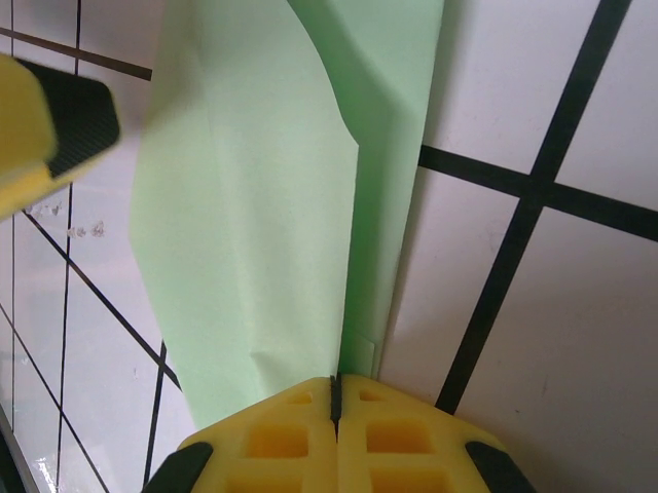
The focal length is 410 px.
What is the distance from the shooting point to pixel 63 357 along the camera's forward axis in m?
0.23

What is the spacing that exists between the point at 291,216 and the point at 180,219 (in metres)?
0.05

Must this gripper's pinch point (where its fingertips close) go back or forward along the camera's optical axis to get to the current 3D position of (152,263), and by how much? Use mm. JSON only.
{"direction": "forward", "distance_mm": 47}

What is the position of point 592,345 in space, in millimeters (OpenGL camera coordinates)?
(41, -15, -62)

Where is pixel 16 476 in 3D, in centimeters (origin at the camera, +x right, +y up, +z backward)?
(-25.4, -18.4, -32.9)

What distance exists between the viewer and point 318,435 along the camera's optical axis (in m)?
0.07

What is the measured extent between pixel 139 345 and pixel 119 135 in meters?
0.09

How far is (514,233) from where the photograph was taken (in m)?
0.07

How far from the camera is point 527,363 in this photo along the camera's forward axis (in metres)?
0.07

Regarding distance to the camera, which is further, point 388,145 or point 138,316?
point 138,316

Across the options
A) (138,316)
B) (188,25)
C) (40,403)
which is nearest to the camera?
(188,25)

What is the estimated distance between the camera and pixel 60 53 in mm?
190

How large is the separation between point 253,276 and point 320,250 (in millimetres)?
24

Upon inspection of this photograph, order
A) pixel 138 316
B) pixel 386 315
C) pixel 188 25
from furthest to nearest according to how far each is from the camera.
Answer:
pixel 138 316 > pixel 188 25 > pixel 386 315

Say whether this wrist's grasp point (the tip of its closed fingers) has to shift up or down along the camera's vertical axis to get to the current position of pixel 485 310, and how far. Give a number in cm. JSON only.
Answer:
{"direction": "up", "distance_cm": 2.4}

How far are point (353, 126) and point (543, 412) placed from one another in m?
0.06

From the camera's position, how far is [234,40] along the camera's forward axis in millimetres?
101

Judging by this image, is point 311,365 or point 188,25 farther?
point 188,25

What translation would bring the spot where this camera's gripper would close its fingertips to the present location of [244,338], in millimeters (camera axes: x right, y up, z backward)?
(-25, 10, -19)

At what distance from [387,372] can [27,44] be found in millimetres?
261

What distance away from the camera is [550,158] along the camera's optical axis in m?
0.06

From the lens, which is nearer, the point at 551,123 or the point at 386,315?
the point at 551,123

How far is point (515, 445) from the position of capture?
0.234 ft

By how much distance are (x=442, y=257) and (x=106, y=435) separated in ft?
0.65

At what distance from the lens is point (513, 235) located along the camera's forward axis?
68 mm

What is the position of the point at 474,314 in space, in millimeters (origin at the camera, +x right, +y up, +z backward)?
(27, -12, -74)

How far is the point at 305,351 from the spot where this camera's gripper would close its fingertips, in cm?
1.3
